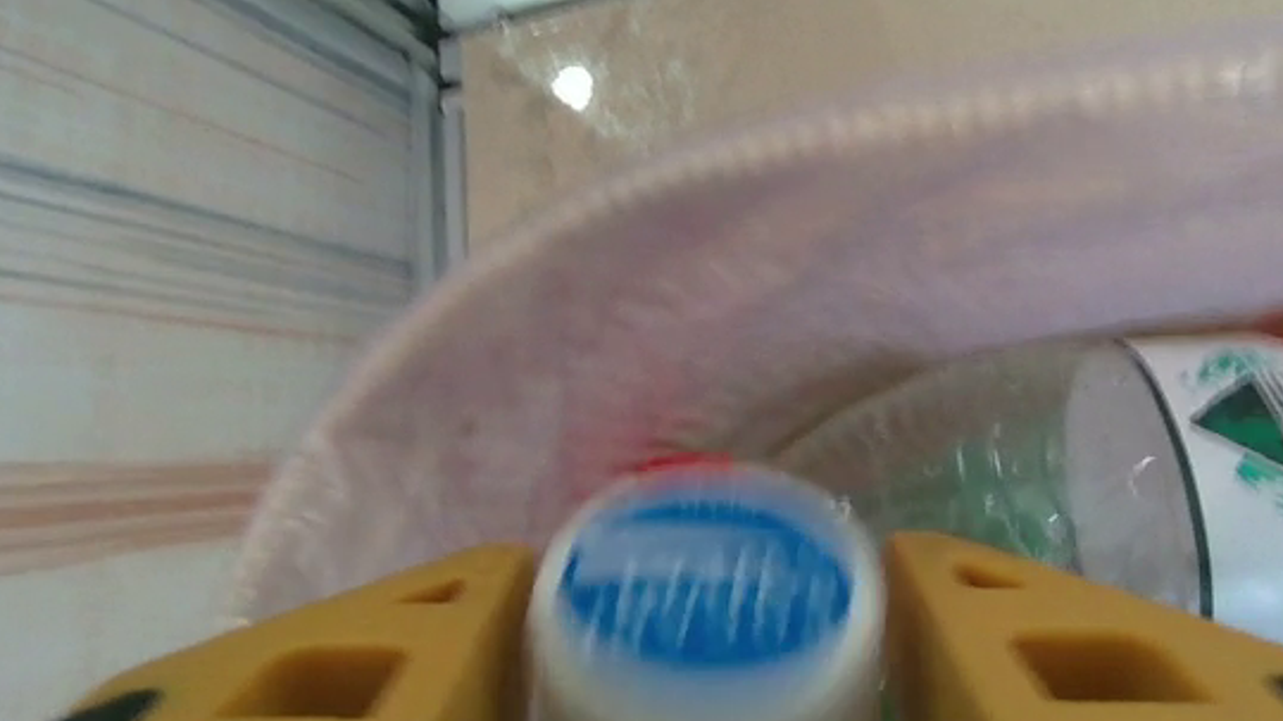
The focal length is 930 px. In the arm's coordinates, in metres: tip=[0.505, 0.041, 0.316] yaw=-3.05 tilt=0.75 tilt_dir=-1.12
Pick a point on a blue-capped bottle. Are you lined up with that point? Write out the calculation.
Blue-capped bottle: at (705, 591)
Where the gripper would land if lowered straight down: (702, 575)
Gap right in the image ≈ 0.006 m
Gap up in the image ≈ 0.000 m
Image right, in the arm's axes = (cos(yaw), sin(yaw)) = (cos(-3.05), sin(-3.05)) = (-0.996, -0.091)
Image up, in the arm's axes = (-sin(yaw), cos(yaw)) = (0.091, -0.996)
Move = gap right × image right + gap up × image up = 0.006 × (-0.996, -0.091) + 0.000 × (0.091, -0.996) = (-0.006, -0.001) m
Goal = tip + move = (0.505, 0.041) + (-0.006, -0.001) = (0.499, 0.040) m
Distance to move = √((-0.006)² + (-0.001)²) = 0.006 m
Lined up (within 0.02 m)? 0.006 < 0.02, so yes
